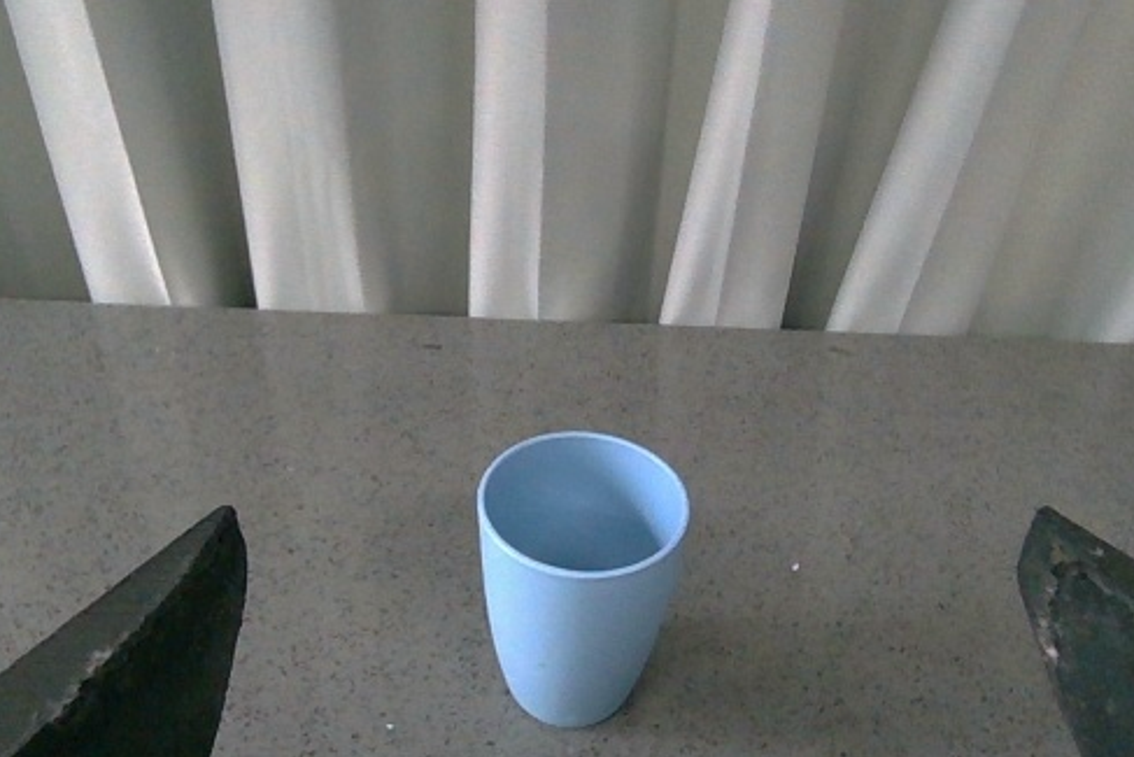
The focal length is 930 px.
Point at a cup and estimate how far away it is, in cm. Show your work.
Location: (580, 513)
Edge pixels: (583, 434), (583, 725)
Size in the image = 725 - 434 = 291 px
Real size: about 11.8 cm
Depth = focal length * real size / size in the image = 930 * 11.8 / 291 = 37.7 cm
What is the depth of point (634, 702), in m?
0.395
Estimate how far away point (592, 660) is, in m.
0.346
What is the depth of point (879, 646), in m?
0.425
